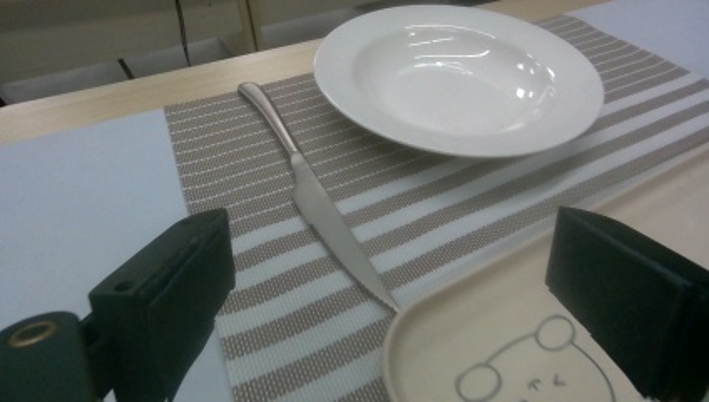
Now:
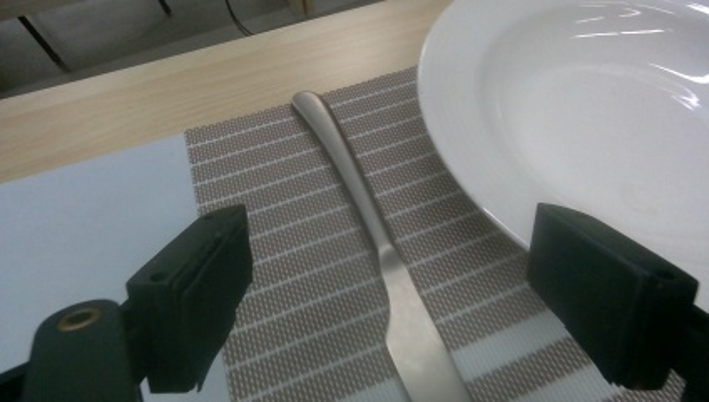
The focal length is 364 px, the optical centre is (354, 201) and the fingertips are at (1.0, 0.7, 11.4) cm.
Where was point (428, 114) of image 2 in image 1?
[323, 86]
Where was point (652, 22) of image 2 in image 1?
[447, 34]
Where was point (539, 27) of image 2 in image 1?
[387, 41]
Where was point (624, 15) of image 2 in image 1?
[431, 31]
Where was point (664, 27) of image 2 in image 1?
[453, 37]
